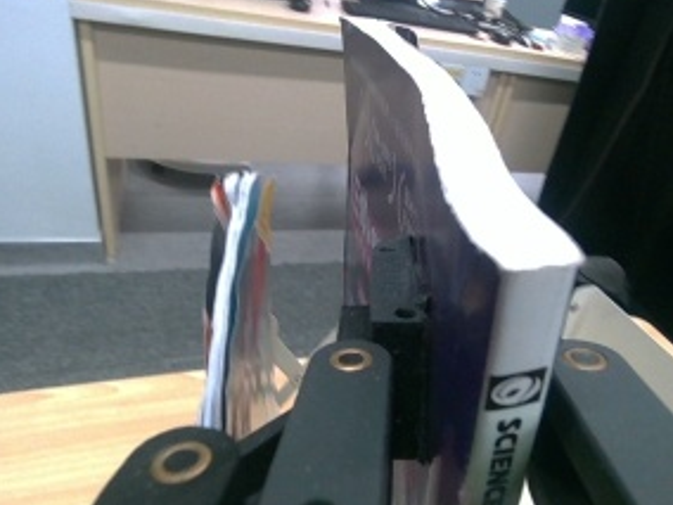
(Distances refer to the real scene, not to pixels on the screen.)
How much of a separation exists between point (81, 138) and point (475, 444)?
1.519 metres

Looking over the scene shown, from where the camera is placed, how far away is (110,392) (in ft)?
1.572

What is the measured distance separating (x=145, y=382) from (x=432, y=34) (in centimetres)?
135.6

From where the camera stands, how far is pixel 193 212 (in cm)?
190.7

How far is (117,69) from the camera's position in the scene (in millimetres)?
1318

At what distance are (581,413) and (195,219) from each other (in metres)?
1.890

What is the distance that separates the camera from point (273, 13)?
1355 mm

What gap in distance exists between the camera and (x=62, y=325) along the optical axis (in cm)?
137.9

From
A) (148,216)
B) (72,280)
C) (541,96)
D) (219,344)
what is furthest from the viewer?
(148,216)

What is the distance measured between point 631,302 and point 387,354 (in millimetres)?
1856

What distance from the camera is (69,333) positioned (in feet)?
4.468

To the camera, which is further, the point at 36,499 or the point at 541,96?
the point at 541,96

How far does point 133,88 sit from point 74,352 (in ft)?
2.210

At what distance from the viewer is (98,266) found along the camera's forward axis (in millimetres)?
1589

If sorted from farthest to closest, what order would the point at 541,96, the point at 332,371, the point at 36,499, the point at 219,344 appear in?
the point at 541,96, the point at 36,499, the point at 219,344, the point at 332,371

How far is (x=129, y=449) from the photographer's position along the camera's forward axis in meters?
0.436

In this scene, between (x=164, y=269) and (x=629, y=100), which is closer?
(x=629, y=100)

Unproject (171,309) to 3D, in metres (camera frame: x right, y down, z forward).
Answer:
(-0.453, 0.158, 1.477)

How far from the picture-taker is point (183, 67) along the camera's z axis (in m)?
1.352

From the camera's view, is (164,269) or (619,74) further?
(164,269)

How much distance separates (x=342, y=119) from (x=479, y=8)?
28.99 inches

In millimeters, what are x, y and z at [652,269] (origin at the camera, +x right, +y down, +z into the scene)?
(1008, 53, 1548)

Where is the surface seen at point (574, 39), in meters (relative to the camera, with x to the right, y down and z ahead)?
(0.857, -0.768, 1.766)
